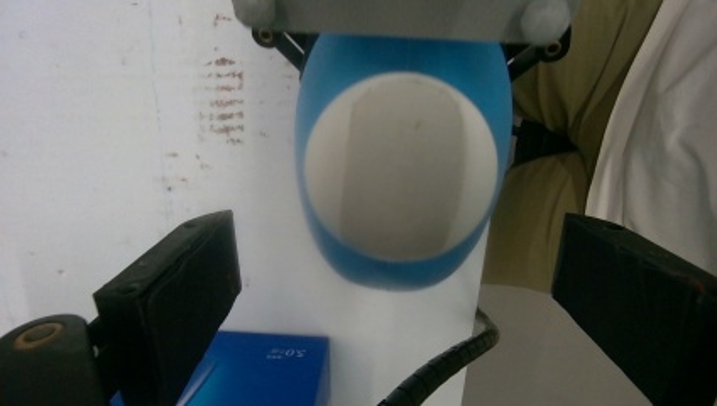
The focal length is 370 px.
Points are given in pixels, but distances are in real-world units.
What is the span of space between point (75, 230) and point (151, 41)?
0.646ft

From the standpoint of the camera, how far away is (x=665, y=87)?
0.332 meters

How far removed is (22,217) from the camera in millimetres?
352

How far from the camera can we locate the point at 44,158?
33.6cm

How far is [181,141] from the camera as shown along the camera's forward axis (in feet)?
1.069

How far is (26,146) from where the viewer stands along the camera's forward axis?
0.335m

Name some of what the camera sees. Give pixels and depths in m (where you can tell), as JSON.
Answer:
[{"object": "blue box", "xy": [256, 366], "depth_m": 0.324}, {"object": "bottle", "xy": [406, 80]}]

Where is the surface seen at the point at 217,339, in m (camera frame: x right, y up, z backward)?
(-0.137, -0.133, -0.356)

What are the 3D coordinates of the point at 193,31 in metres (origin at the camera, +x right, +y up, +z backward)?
(-0.137, 0.144, -0.304)

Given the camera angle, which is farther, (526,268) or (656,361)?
(526,268)

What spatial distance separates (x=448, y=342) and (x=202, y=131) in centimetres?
30.4

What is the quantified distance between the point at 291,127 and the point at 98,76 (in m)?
0.174

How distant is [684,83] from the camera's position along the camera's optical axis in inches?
12.57

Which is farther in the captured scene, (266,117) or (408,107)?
(266,117)

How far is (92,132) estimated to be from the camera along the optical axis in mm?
329

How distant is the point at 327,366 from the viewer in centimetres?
34.9

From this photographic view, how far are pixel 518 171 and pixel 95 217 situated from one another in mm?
487
